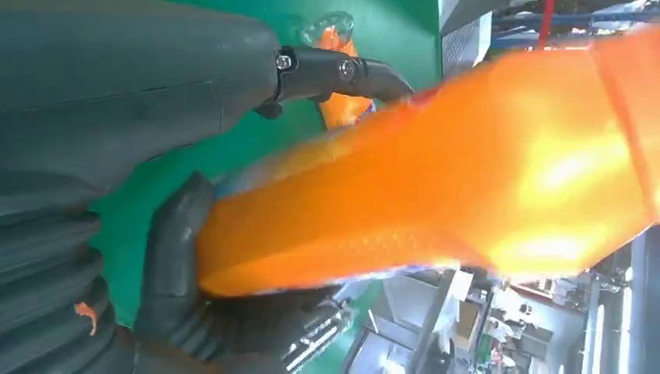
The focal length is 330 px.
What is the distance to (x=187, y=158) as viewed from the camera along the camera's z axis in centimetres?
29.8
